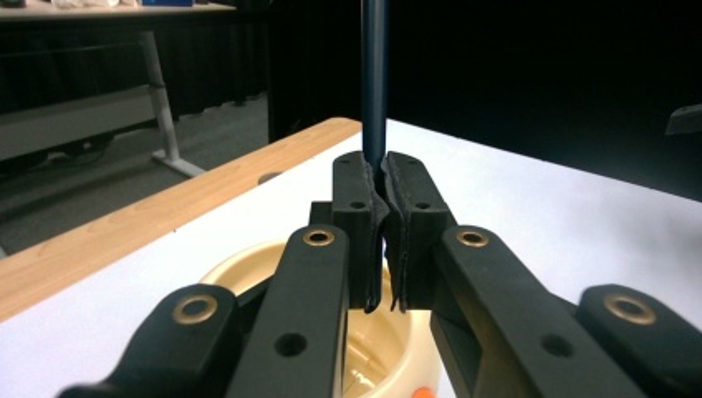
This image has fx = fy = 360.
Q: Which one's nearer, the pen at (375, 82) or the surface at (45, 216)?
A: The pen at (375, 82) is closest.
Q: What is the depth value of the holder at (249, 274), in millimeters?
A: About 169 millimeters.
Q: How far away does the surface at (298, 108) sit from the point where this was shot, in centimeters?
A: I'd say 140.9 centimeters.
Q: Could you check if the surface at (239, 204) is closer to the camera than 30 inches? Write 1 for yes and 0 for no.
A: 1
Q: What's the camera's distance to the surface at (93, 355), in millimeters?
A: 214 millimeters or so.
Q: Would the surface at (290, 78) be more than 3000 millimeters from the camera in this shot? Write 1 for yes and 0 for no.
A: 0
